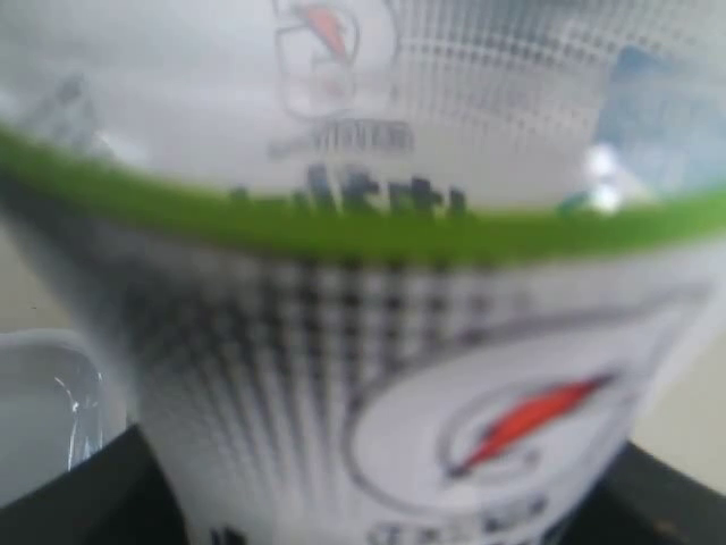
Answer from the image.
is the camera less than 10in away from the spot at pixel (665, 443)
=> Yes
Quick one: depth of the spot at pixel (70, 375) (inches)?
=> Approximately 7.6in
I'd like the distance from the camera to the spot at pixel (683, 459). I need it in inches.
=> Approximately 7.4in
How far is the spot at pixel (665, 443) from the spot at pixel (701, 462) (inches)?
=> Approximately 0.5in
